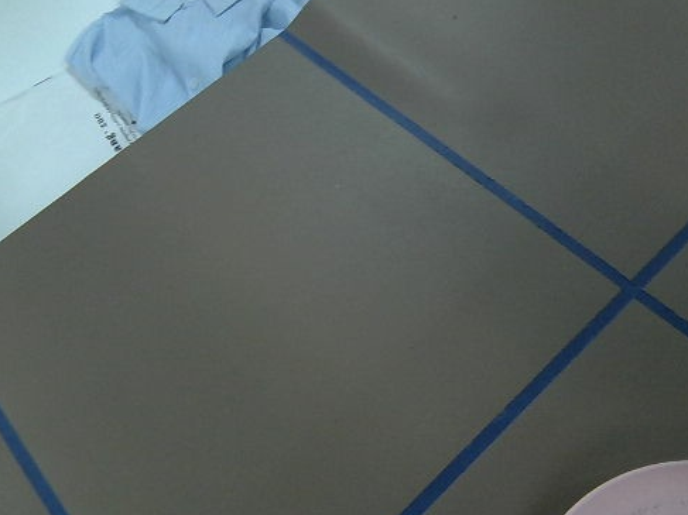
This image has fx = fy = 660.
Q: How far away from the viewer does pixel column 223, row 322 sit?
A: 50.0 cm.
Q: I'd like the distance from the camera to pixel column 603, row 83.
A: 57.8 cm.
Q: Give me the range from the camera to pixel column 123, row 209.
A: 55.8 cm.
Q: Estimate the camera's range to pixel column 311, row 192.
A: 55.1 cm.
